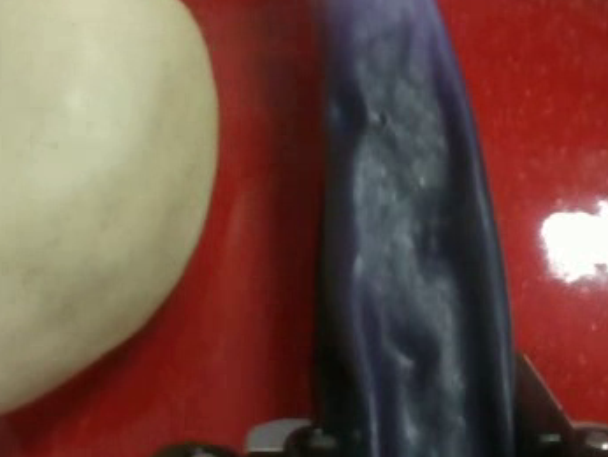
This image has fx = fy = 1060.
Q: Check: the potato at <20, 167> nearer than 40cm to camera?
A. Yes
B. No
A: A
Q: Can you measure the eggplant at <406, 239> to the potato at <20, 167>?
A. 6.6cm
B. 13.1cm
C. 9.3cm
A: A
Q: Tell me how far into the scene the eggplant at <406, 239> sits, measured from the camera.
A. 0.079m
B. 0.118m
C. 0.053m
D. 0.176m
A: D
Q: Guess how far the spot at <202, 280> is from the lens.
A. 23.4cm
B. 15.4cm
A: A
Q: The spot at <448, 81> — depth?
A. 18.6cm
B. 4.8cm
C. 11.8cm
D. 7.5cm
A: A
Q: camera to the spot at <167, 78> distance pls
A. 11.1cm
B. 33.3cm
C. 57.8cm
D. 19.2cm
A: D
